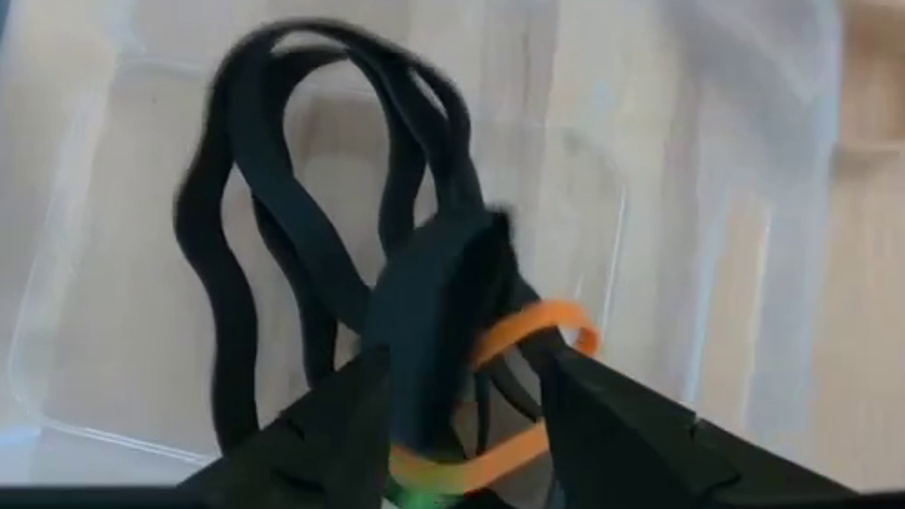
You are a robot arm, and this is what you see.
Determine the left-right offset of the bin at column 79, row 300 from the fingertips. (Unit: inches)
4.4 in left
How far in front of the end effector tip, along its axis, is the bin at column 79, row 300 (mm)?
approximately 67 mm
